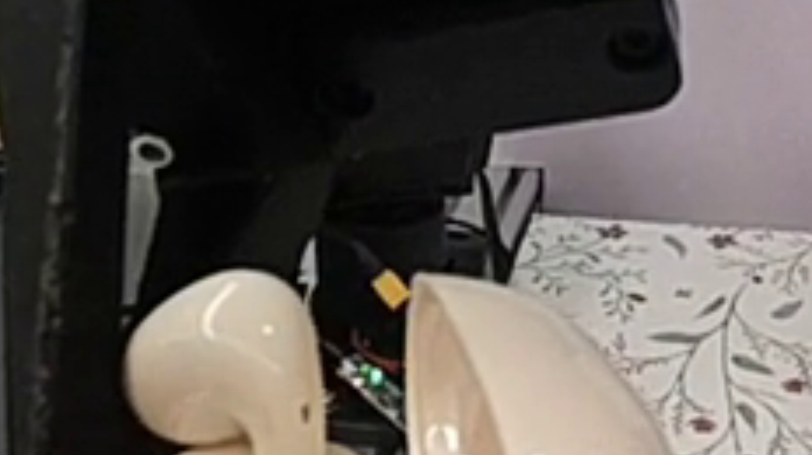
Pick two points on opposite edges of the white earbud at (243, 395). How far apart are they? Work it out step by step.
Physical size ≈ 1.7 cm
Edges: (127, 395), (323, 395)
Size in the image = 323 - 127 = 196 px
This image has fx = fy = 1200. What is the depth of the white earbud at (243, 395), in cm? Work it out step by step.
Distance from the camera = focal length × physical size / size in the image = 1200 × 1.7 / 196 = 10.4 cm
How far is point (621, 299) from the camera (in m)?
0.579
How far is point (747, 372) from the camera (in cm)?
50.1
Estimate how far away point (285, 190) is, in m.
0.150
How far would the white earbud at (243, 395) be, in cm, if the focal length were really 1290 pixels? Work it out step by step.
Distance from the camera = focal length × physical size / size in the image = 1290 × 1.7 / 196 = 11.2 cm
